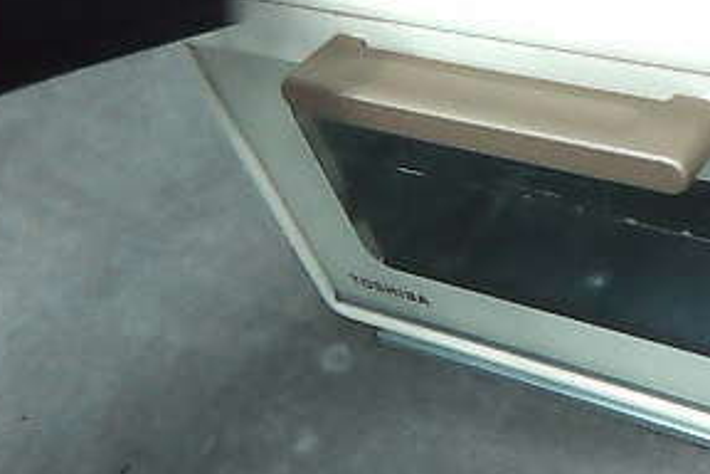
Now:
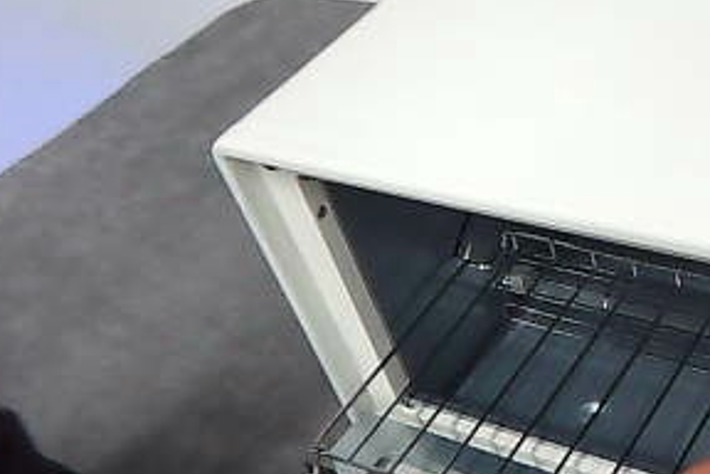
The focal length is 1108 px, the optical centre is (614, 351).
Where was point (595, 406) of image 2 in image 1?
[599, 279]
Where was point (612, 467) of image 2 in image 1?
[622, 339]
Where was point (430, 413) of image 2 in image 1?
[409, 280]
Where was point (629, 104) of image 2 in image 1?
out of view
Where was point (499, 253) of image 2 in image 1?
hidden
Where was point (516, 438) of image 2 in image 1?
[509, 308]
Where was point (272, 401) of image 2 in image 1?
[238, 280]
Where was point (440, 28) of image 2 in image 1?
out of view
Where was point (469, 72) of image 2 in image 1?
out of view
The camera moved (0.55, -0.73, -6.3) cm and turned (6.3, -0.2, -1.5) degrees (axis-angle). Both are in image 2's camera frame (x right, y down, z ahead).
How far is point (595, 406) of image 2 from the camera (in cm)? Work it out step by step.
In image 1: (599, 279)
Lens distortion: small
Corrected for the turn = (599, 279) rotated by (-6.3, 0.2, 1.5) degrees = (603, 401)
Shift in x = 603 - 595 = 8 px, too small to triangulate
Estimated depth ~ 56.5 cm
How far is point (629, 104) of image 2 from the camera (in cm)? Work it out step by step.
In image 1: out of view, so can't triangulate
Estimated depth ~ 40.3 cm
